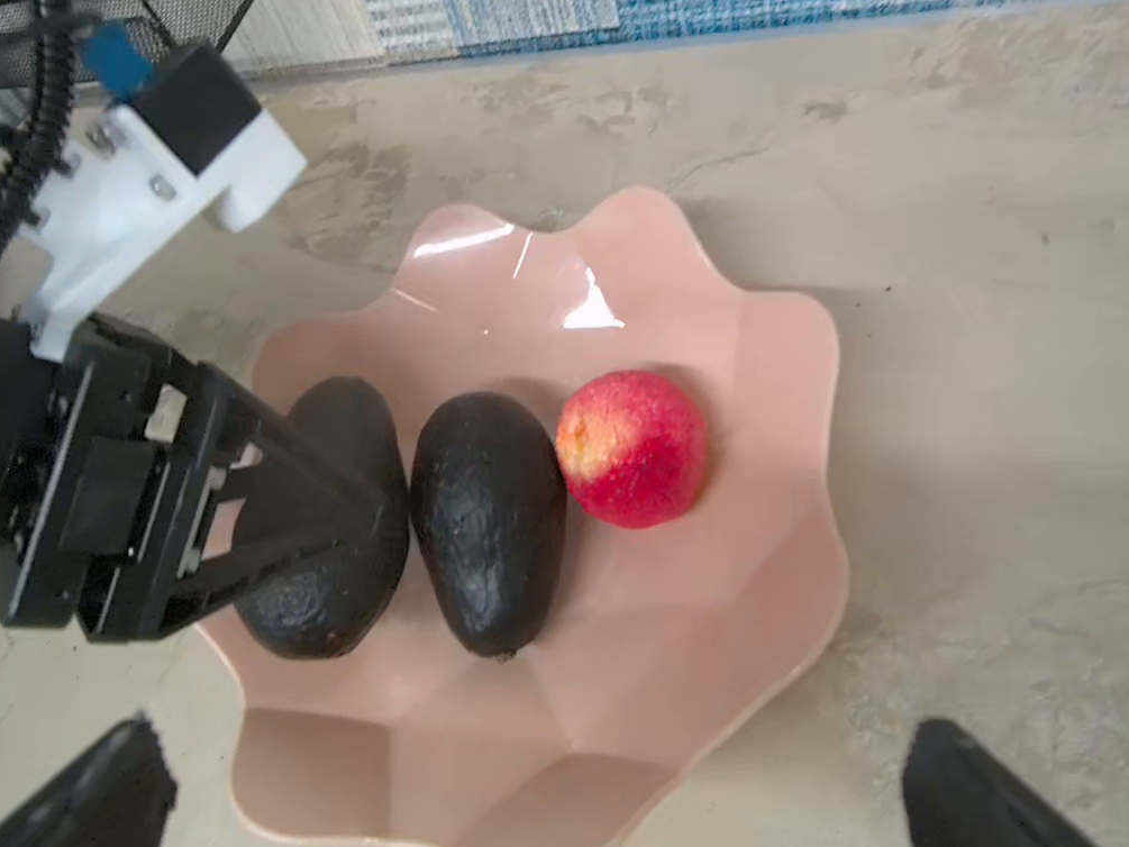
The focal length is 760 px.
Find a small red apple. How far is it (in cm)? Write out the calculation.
Pixel: (633, 437)
Endpoints: (556, 449), (707, 449)
Apparent size = 707 - 556 = 151 px
Real size ≈ 5.8 cm
Depth = focal length · real size / apparent size = 760 · 5.8 / 151 = 29.2 cm
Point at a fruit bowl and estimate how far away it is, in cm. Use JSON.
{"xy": [506, 764], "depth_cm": 24.8}
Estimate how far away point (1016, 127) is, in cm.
38.0
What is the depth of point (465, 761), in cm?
25.2
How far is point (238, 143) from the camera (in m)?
0.226
